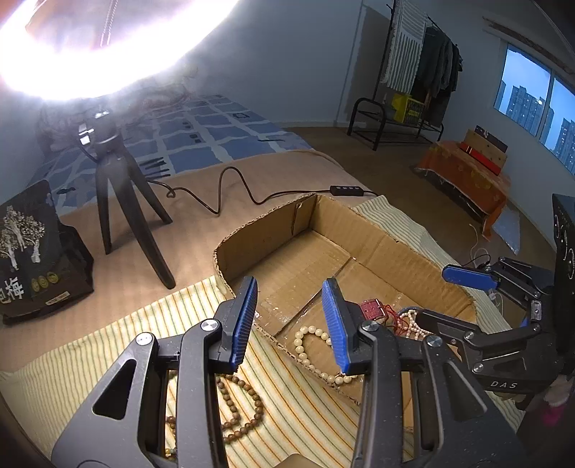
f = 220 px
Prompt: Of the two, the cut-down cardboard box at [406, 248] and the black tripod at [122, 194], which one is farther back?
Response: The cut-down cardboard box.

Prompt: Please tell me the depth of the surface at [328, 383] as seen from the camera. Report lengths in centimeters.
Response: 12.1 centimeters.

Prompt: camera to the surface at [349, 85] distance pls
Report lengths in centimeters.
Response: 169.5 centimeters.

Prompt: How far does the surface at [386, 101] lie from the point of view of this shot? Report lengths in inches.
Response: 70.5 inches.

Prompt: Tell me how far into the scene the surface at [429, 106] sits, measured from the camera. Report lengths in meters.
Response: 1.726 meters.

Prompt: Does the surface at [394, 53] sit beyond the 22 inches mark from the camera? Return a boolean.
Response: True

